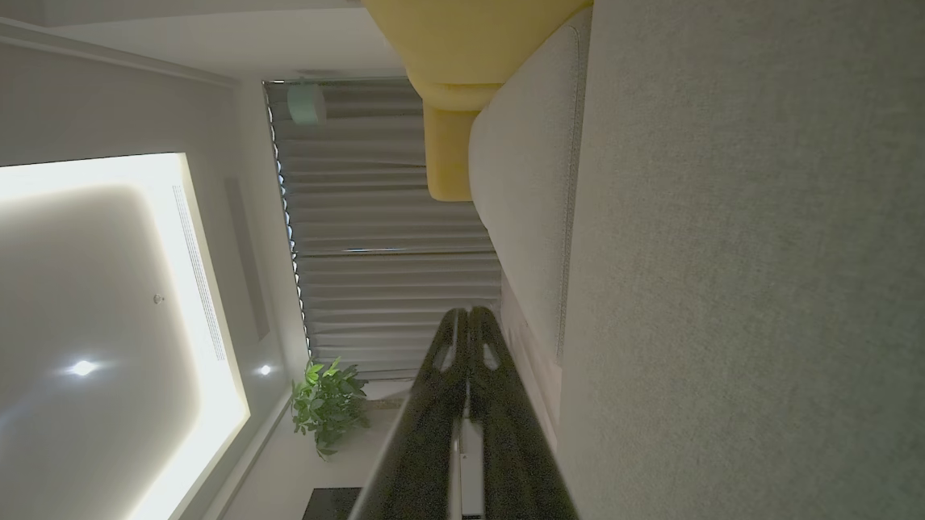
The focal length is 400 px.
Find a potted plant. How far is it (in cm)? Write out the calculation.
Position in the image: (329, 416)
Edges: (296, 429), (360, 378)
Apparent span = √((360 − 296)² + (429 − 378)²) = 82 px
True span ≈ 76.4 cm
Distance from the camera = focal length × true span ÷ apparent span = 400 × 76.4 ÷ 82 = 372.7 cm
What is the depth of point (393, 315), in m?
4.113
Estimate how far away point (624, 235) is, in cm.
26.8
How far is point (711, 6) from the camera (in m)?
0.176
